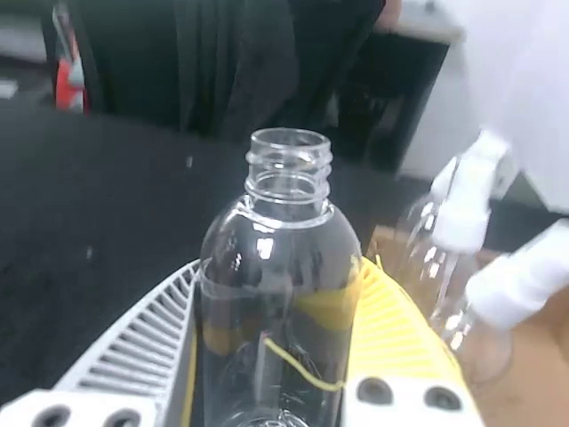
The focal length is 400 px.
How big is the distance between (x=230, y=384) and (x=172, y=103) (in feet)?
1.841

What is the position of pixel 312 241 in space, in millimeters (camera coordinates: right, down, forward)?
(9, 8, 95)

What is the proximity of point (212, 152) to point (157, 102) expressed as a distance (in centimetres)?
17.1

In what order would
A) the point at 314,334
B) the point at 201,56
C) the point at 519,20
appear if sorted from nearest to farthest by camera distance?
1. the point at 314,334
2. the point at 201,56
3. the point at 519,20

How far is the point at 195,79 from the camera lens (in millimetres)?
557

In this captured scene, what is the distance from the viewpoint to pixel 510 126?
1352 millimetres

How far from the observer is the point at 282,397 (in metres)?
0.102

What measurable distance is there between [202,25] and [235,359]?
1.649ft

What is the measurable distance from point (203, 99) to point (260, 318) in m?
0.521

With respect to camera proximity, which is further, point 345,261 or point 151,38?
point 151,38

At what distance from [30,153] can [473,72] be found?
1.330 m

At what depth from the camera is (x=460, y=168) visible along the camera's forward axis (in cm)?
22.2

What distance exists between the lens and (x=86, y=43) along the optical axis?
60.3 cm

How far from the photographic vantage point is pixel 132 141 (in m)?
0.506

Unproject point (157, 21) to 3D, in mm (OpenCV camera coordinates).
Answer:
(-155, -247, 541)

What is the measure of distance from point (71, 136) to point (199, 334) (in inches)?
18.51

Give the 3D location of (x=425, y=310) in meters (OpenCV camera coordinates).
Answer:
(0.088, 0.059, 0.235)

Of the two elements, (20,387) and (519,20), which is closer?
(20,387)

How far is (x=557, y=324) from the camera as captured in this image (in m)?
0.305

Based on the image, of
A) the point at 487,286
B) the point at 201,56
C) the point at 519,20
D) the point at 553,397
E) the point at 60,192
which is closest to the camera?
the point at 487,286

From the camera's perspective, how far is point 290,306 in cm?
9.5

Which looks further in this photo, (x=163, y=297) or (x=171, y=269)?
(x=171, y=269)

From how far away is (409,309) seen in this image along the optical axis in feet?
0.335
